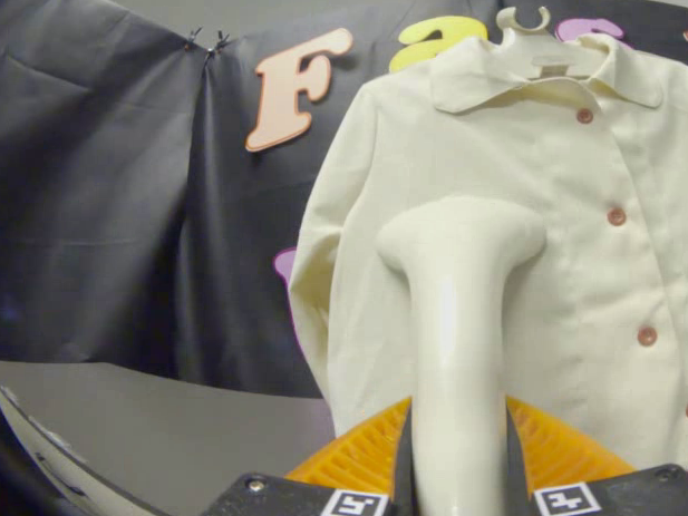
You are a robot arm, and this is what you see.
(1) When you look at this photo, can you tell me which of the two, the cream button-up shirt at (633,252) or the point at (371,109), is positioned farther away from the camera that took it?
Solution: the point at (371,109)
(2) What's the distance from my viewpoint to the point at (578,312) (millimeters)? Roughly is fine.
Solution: 198 mm
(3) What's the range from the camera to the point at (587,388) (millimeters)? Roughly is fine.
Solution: 182 mm
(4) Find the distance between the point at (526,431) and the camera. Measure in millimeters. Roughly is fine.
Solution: 100 mm
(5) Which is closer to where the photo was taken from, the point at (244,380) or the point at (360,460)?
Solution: the point at (360,460)
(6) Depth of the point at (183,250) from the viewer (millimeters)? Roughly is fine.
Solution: 736 mm
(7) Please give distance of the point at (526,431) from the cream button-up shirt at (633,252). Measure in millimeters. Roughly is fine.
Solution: 181 mm
